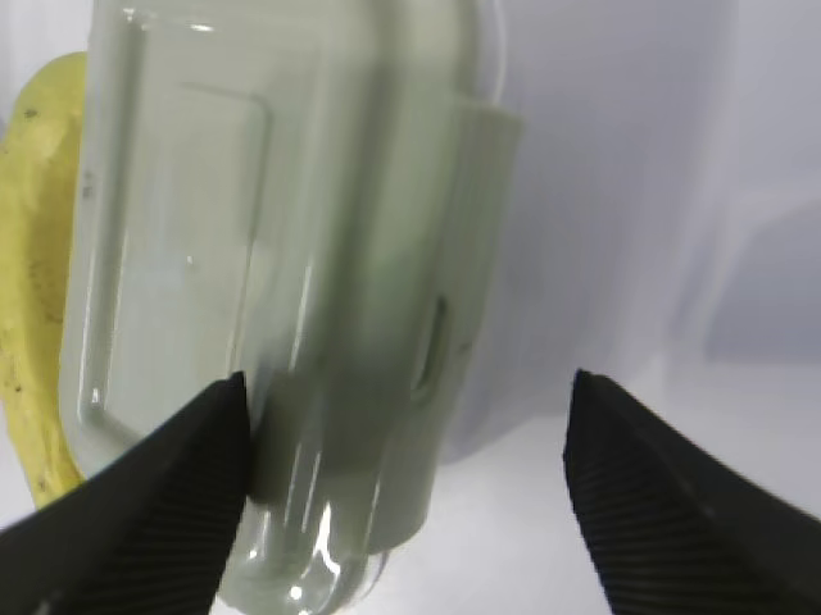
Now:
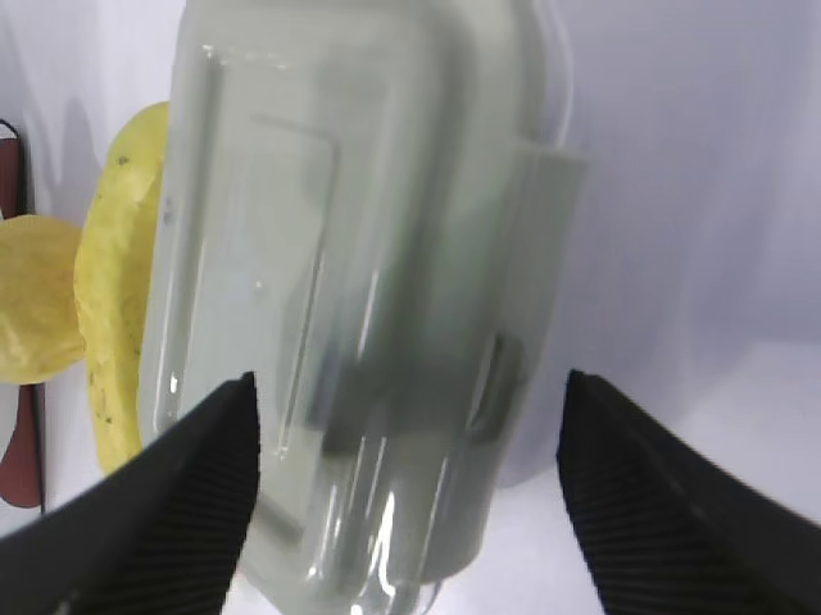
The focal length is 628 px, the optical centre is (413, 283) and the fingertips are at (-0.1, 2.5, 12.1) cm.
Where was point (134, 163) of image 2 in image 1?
[43, 116]
